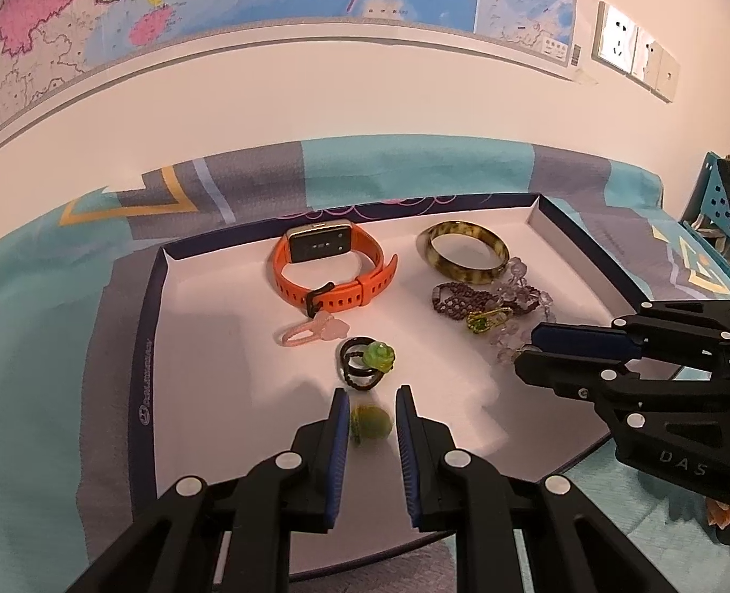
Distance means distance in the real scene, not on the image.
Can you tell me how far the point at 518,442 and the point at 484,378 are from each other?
0.04 meters

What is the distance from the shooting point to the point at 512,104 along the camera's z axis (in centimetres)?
28.3

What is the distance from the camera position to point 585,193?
36.3 centimetres

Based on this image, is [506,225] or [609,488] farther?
[506,225]

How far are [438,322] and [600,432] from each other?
113mm

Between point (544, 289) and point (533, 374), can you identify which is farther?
point (544, 289)

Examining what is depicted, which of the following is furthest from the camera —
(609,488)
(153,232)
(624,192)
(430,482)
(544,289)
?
(624,192)

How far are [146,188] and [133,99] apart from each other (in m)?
0.08

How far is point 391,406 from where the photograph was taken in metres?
0.14

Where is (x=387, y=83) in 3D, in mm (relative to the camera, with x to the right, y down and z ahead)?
(19, -189, 247)

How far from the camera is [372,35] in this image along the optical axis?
0.693ft

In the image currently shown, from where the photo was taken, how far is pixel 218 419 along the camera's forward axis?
13.4 cm

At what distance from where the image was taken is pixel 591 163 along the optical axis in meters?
0.34

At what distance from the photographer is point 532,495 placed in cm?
6.5

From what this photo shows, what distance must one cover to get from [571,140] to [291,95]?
0.34 metres

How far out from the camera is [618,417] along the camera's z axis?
8.8cm

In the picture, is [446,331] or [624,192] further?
[624,192]

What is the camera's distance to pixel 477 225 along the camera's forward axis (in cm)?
23.7

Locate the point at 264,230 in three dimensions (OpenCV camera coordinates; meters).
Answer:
(-0.063, -0.042, 0.198)

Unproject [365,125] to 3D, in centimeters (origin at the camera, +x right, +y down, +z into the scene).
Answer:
(0.0, -15.5, 27.1)

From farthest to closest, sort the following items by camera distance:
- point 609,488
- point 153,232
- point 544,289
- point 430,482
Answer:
1. point 153,232
2. point 544,289
3. point 609,488
4. point 430,482

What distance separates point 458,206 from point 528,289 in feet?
0.28

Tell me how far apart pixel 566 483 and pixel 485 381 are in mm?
96
